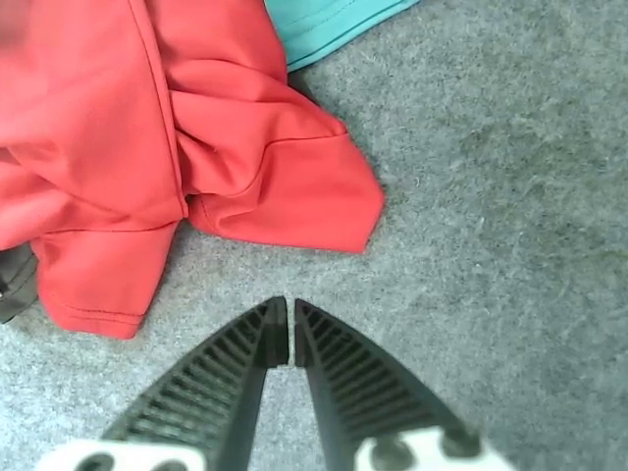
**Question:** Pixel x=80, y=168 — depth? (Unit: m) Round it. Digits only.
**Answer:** 0.19

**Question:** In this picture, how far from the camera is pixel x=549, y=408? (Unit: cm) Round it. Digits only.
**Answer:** 26

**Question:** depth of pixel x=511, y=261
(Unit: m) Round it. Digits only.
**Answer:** 0.25

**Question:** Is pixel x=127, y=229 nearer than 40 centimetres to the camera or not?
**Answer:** yes

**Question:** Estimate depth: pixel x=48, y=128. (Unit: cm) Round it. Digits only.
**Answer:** 18

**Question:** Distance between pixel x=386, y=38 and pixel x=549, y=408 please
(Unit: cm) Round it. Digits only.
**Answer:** 23

